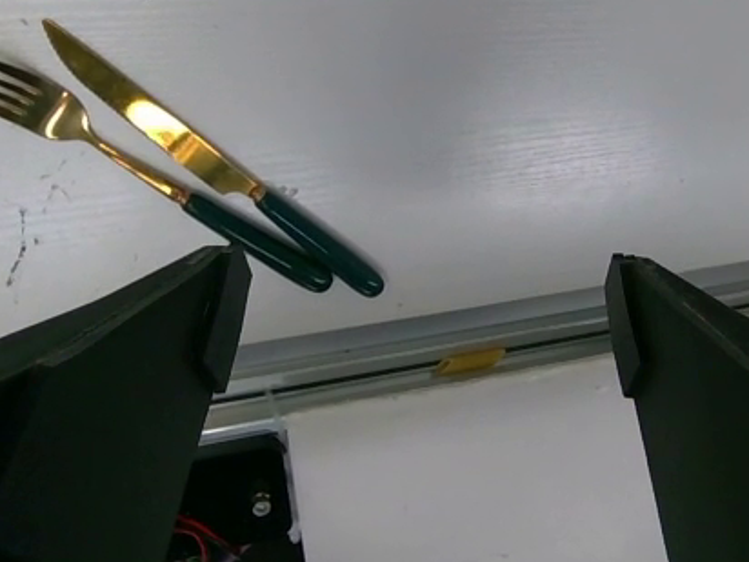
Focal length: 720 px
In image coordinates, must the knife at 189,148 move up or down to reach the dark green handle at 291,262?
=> down
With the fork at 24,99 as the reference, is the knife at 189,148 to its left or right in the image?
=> right
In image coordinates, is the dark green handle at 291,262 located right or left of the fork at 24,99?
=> right
